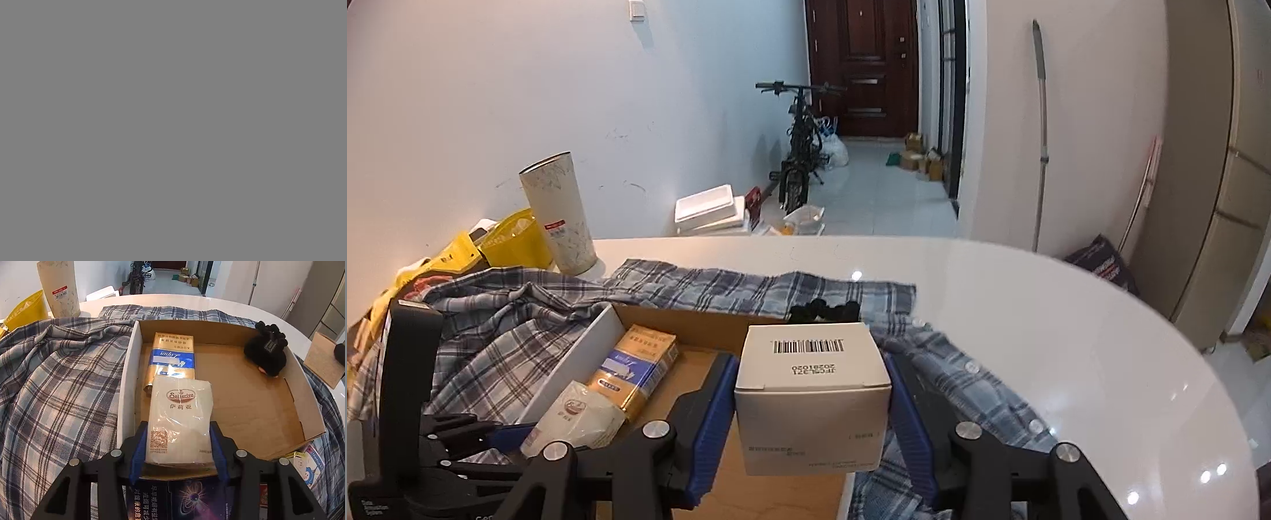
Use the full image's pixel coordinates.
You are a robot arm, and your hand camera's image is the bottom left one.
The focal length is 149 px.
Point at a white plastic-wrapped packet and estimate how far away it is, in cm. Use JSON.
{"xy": [181, 407], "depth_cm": 11.5}
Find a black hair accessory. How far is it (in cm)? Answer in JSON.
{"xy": [266, 353], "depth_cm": 18.5}
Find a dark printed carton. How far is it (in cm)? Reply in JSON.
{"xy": [179, 501], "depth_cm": 9.4}
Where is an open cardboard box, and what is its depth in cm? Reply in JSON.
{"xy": [300, 392], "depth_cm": 16.7}
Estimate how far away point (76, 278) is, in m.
0.681
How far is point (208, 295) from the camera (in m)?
2.037
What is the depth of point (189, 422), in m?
0.109
